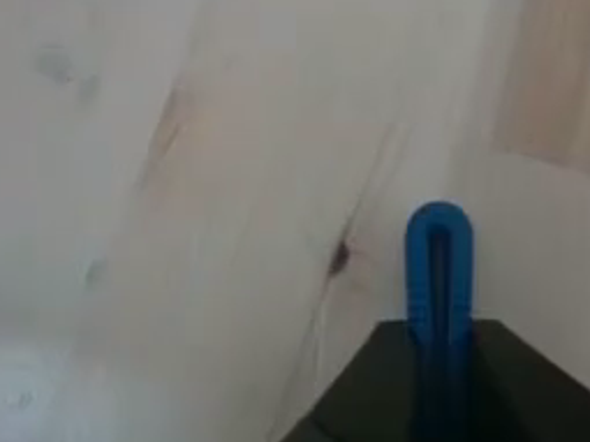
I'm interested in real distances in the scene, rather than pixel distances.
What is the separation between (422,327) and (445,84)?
31 millimetres

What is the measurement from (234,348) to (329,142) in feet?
0.089

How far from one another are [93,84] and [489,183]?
0.050 m

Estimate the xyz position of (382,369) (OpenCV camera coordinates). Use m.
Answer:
(0.010, 0.017, 0.087)

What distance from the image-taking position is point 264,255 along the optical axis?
0.296 feet

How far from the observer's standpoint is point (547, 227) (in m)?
0.090

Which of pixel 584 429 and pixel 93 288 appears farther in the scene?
pixel 93 288

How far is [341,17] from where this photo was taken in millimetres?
96

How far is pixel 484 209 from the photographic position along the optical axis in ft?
0.297

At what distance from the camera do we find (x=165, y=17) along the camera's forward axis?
0.317ft

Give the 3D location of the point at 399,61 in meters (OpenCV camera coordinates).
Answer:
(0.013, -0.020, 0.094)

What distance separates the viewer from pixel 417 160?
3.61 inches

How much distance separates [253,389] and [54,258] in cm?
2.8

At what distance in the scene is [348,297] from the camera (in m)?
0.089

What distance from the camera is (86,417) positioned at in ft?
0.286

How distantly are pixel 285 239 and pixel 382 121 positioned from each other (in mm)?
19

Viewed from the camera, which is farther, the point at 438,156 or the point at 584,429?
the point at 438,156

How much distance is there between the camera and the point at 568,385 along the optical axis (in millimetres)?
81

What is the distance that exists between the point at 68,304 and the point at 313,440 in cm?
3.6

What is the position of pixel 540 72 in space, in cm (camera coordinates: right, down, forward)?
(3.2, -1.9, 9.4)
